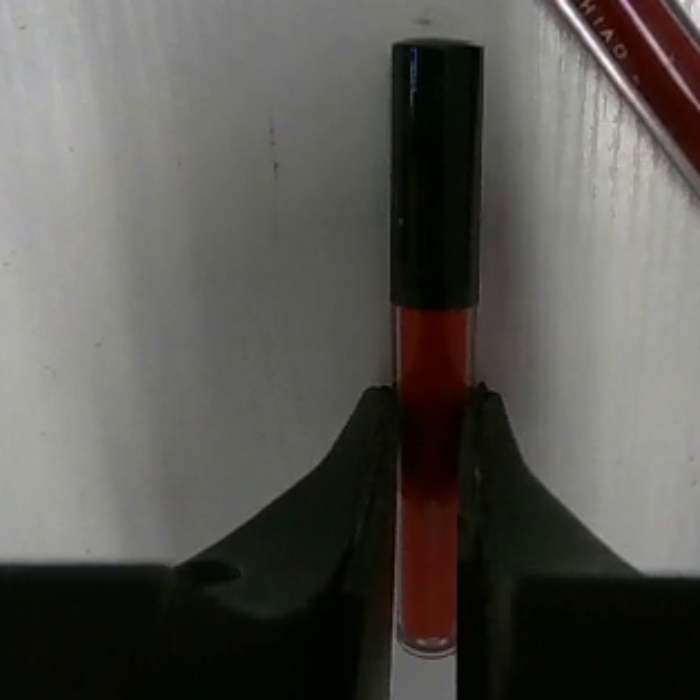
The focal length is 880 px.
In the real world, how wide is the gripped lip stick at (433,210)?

1.1cm.

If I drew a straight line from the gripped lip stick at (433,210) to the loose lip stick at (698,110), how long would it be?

4.0cm.

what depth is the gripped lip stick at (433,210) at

12.4cm.

